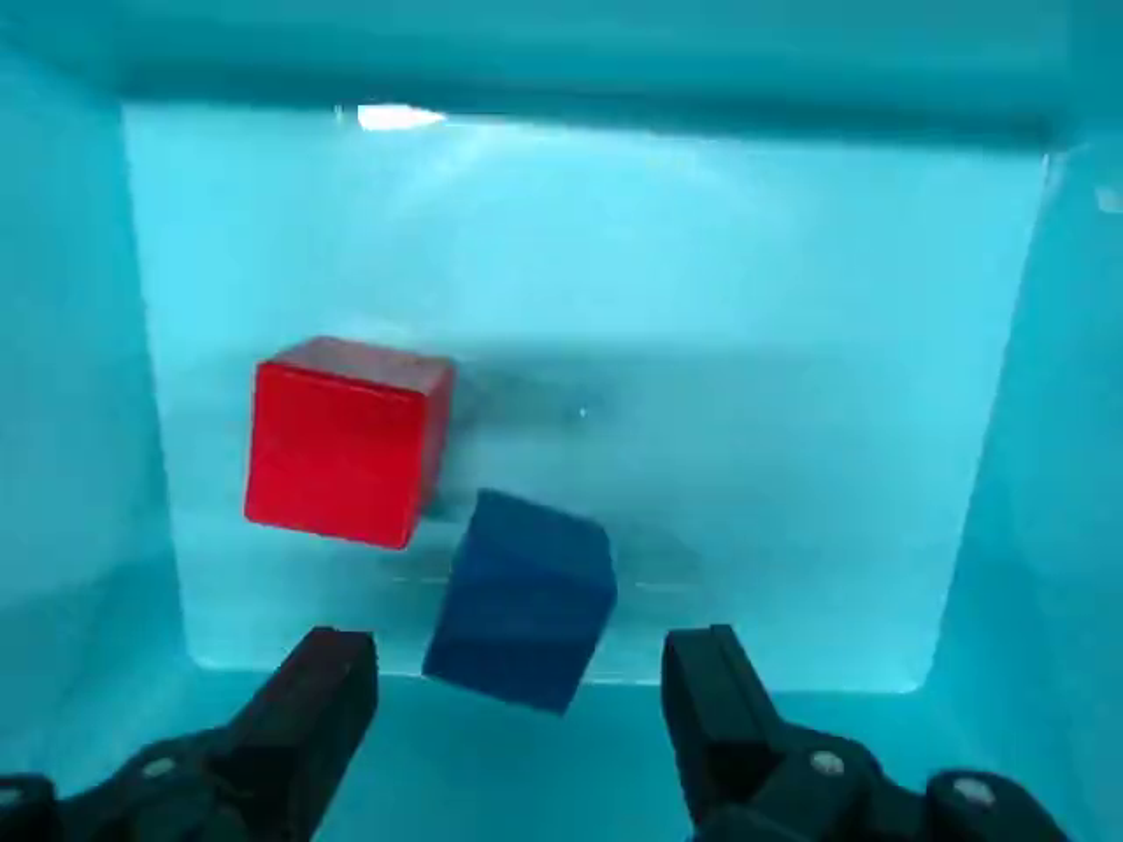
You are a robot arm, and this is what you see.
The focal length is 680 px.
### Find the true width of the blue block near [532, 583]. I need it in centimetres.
4.9 centimetres

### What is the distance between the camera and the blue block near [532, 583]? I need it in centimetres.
20.6 centimetres

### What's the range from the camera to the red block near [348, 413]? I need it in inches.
7.5 inches

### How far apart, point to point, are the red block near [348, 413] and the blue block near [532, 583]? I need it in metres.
0.074 metres

